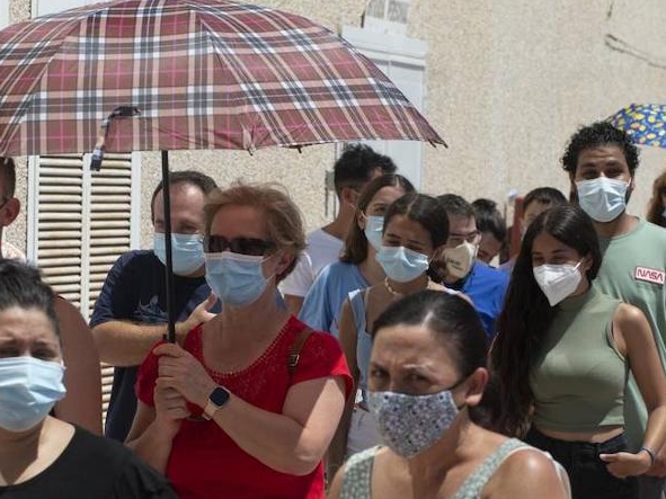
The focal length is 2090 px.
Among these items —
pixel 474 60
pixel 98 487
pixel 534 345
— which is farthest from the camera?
pixel 474 60

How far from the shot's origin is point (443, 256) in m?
7.28

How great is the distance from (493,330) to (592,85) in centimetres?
1129

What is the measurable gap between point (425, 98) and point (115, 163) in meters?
4.03

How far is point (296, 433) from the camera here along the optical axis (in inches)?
194

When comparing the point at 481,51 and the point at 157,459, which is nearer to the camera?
the point at 157,459

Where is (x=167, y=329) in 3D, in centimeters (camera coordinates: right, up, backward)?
(-43, -21, -546)

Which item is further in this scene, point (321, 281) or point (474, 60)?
point (474, 60)

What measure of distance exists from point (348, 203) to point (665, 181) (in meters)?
2.32

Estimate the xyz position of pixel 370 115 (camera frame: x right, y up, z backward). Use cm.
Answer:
(9, 34, -531)

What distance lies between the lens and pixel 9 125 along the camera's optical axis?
16.4ft

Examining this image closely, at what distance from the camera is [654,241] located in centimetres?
689

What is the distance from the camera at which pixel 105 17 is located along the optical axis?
522 cm

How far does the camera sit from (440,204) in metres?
7.05

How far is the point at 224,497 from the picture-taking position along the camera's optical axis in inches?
197

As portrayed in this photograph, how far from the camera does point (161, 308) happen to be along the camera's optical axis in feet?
20.9

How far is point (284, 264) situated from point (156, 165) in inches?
234

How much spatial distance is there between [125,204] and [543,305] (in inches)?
194

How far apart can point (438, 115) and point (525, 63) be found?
84.1 inches

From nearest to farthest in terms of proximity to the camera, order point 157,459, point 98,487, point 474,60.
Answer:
point 98,487 < point 157,459 < point 474,60

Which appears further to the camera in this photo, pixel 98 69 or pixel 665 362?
pixel 665 362

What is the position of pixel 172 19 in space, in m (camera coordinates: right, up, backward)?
(-0.40, 0.57, -5.18)

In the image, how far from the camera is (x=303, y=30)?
17.9 feet
